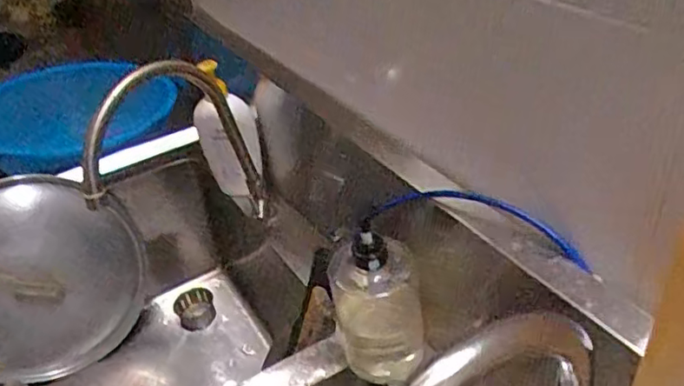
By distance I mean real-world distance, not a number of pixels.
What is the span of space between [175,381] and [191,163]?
378 millimetres

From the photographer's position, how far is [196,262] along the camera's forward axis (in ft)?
3.967

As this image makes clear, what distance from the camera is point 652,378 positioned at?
33.8 centimetres

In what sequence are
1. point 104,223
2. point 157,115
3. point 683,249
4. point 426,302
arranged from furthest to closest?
point 157,115 → point 104,223 → point 426,302 → point 683,249

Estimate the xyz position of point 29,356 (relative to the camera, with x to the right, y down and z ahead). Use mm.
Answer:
(-505, 264, 963)

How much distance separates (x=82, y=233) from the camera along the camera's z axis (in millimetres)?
960

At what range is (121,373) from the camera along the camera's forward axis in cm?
102.9

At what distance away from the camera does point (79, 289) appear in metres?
0.964

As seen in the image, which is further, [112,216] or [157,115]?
[157,115]

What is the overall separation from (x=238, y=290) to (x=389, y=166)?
0.620 m

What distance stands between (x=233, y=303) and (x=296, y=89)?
1.705 feet

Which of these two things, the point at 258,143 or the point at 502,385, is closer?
the point at 502,385

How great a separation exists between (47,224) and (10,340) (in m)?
0.195

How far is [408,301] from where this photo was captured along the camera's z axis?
0.644m

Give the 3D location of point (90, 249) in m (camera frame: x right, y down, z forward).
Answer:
(-0.407, 0.092, 0.965)

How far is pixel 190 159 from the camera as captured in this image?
39.40 inches

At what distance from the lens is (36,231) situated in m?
0.936

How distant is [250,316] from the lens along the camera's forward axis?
108.8 centimetres

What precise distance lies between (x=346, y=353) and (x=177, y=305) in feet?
1.739

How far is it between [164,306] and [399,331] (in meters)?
0.596

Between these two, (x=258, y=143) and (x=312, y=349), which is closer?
(x=312, y=349)

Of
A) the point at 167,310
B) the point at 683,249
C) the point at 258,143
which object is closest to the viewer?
the point at 683,249

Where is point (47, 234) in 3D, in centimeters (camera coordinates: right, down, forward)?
(-46.5, 6.5, 94.1)
